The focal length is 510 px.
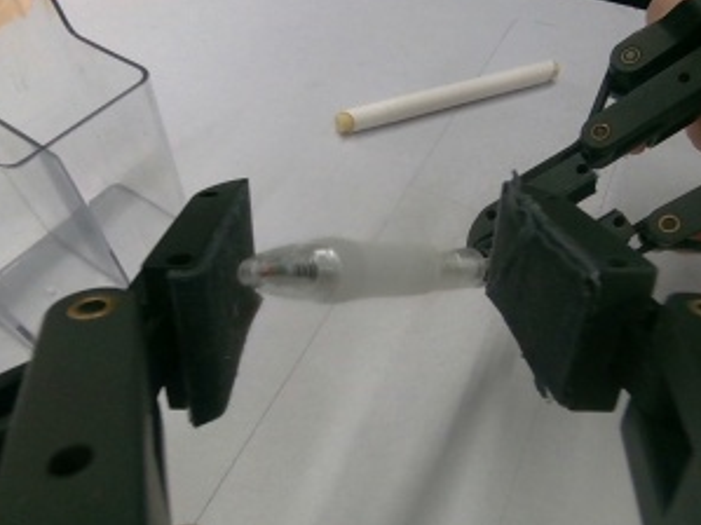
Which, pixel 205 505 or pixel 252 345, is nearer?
pixel 205 505

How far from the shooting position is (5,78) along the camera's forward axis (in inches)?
7.37

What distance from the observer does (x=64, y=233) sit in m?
0.174

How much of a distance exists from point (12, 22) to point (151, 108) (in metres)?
0.058

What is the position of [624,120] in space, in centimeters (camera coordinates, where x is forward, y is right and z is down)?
(14.1, 7.5, -3.9)

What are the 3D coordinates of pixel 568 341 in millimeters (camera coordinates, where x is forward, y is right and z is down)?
(87, 37, 13)

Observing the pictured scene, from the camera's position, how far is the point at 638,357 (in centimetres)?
8.1

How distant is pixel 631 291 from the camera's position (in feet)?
0.262

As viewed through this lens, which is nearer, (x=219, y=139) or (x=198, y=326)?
(x=198, y=326)

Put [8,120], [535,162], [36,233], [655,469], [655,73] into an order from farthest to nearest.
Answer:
[535,162] > [8,120] > [36,233] > [655,73] > [655,469]

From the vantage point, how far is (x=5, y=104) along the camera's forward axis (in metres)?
0.193

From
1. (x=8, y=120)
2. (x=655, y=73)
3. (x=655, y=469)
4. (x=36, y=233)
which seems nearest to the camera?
(x=655, y=469)

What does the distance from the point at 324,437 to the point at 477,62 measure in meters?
0.258

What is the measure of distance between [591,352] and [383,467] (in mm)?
119

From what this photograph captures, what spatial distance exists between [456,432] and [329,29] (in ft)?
0.910

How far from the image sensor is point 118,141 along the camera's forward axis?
0.174 metres

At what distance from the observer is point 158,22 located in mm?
344

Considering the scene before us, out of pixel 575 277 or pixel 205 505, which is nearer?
pixel 575 277

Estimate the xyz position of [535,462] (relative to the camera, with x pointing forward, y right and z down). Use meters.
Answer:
(0.187, 0.068, 0.074)

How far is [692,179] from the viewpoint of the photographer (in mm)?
277

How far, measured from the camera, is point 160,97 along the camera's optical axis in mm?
299

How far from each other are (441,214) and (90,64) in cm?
16.5

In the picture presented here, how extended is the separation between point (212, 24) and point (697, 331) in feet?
1.159
